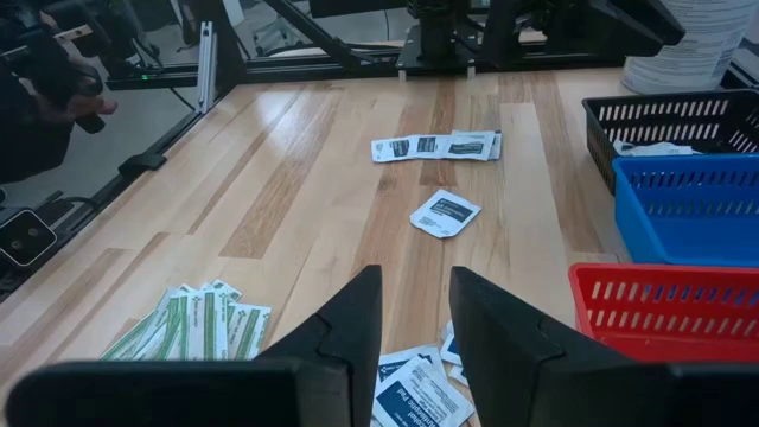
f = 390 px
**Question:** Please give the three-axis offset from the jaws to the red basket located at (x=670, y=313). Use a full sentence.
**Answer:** The hand-frame displacement from the fingertips to the red basket located at (x=670, y=313) is 168 millimetres right, 84 millimetres down and 102 millimetres forward.

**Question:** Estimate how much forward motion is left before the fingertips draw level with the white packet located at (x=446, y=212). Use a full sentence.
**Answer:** Ignoring sideways offset, the white packet located at (x=446, y=212) is ahead of the fingertips along the gripper's pointing direction by 247 millimetres.

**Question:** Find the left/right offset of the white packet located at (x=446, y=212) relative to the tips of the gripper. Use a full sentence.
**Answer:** Laterally, the white packet located at (x=446, y=212) lies away from the gripper tips by 52 millimetres right.

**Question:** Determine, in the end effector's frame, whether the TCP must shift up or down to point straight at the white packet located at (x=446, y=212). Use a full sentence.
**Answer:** In the tool frame, the vertical direction toward the white packet located at (x=446, y=212) is down.

